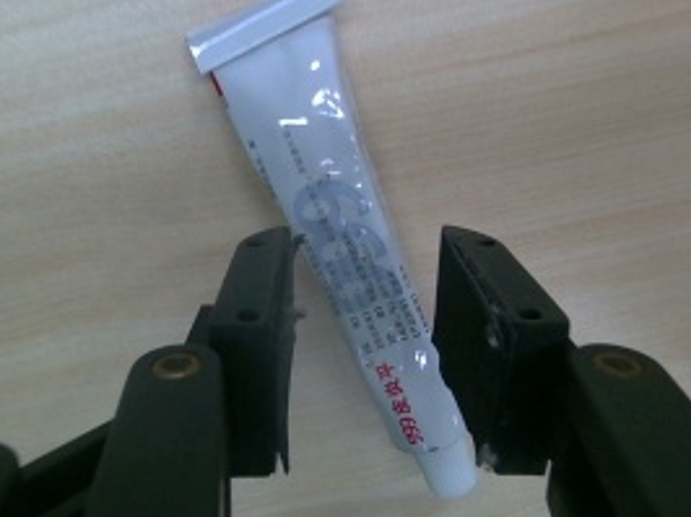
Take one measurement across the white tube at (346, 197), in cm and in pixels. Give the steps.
Real size ≈ 12.7 cm
Edge pixels: (258, 5), (474, 475)
Apparent size = √((474 - 258)² + (475 - 5)²) = 517 px
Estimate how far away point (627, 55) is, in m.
0.142
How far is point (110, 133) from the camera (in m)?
0.131
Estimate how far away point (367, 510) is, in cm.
16.5
